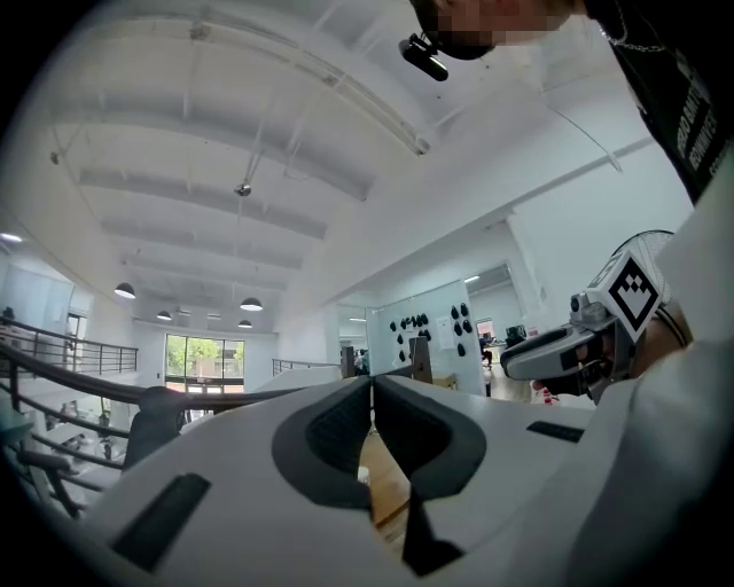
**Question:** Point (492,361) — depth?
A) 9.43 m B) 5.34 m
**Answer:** B) 5.34 m

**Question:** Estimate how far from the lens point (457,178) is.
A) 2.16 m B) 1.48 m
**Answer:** B) 1.48 m

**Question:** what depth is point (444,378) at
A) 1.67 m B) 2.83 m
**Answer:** B) 2.83 m

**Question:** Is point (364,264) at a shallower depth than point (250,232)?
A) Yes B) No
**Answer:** A) Yes

